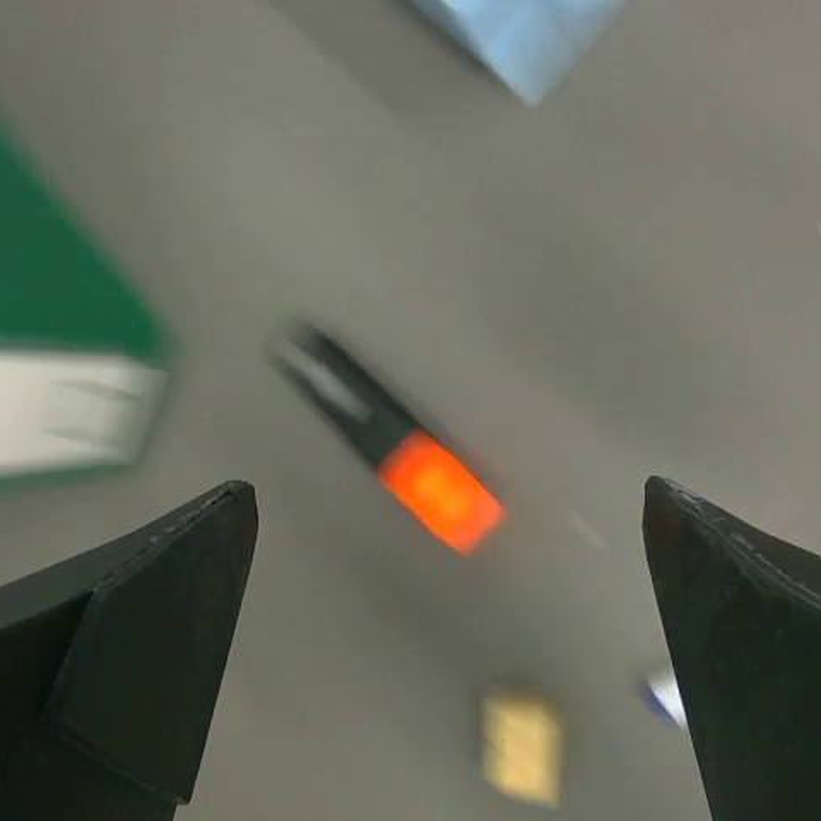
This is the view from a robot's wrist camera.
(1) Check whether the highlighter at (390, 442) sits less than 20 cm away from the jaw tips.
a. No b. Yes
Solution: b. Yes
